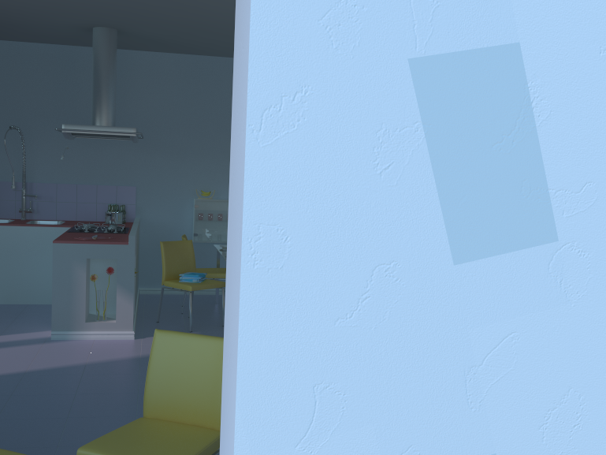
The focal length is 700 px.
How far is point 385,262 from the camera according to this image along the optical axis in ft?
3.49

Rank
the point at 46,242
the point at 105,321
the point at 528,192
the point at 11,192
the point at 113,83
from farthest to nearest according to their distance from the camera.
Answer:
the point at 11,192 → the point at 46,242 → the point at 113,83 → the point at 105,321 → the point at 528,192

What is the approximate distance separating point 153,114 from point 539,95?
21.1 feet

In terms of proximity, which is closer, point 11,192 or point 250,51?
point 250,51

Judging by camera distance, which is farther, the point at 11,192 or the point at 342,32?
the point at 11,192

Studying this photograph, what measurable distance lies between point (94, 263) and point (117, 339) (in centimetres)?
68

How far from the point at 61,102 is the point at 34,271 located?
5.68ft

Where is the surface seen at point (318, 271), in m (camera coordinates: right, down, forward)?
(0.02, 0.07, 1.04)

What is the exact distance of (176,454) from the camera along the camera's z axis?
2.31m

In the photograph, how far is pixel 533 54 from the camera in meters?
1.09

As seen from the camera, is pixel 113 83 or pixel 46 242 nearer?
pixel 113 83

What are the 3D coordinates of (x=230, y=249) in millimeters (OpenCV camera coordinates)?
(-120, 37, 1157)

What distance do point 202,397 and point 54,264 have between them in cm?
301

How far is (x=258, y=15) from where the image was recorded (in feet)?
3.26

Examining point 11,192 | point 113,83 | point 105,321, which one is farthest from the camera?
point 11,192

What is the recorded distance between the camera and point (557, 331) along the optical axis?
1135 millimetres

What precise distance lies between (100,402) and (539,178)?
335 cm

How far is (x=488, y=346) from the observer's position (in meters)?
1.11

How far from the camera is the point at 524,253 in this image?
3.65 ft

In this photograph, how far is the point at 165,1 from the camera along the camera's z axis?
494 centimetres

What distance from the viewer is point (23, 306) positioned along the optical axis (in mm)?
6400

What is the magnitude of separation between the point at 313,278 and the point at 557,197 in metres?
0.41

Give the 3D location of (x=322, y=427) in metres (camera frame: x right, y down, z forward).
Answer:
(0.03, 0.30, 1.07)
